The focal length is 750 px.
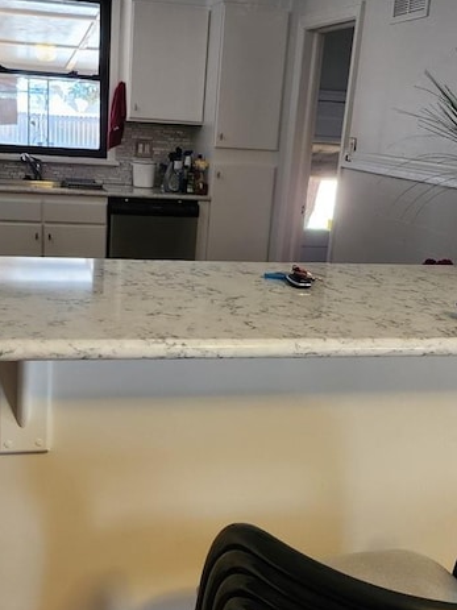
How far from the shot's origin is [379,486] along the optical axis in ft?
4.57

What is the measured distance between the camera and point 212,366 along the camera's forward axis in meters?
1.24

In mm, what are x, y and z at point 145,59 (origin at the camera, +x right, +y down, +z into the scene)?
(-540, -1580, 4929)

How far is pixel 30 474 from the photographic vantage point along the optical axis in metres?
1.21

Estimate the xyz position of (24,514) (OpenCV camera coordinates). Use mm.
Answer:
(-337, 346, 1222)

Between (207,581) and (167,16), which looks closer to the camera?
(207,581)

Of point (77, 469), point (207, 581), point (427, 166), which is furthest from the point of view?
point (427, 166)

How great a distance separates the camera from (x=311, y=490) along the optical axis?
1359 mm

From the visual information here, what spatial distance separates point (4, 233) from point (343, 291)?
3775 millimetres

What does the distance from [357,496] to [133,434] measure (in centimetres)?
45

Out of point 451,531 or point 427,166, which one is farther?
point 427,166

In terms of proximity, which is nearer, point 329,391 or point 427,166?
point 329,391

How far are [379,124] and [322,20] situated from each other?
3.33ft

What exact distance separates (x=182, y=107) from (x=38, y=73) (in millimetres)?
1012

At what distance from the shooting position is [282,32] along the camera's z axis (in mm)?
4781

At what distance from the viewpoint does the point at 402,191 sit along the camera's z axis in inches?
137

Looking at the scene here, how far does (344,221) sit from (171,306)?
3.04 m

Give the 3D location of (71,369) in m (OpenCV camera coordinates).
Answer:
(-0.25, 0.10, 1.17)

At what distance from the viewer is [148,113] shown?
5034 millimetres

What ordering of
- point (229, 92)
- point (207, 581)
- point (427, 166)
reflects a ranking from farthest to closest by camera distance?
point (229, 92) > point (427, 166) > point (207, 581)

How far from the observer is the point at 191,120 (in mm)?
5104

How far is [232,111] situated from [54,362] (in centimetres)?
391

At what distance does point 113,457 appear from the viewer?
1.24 meters
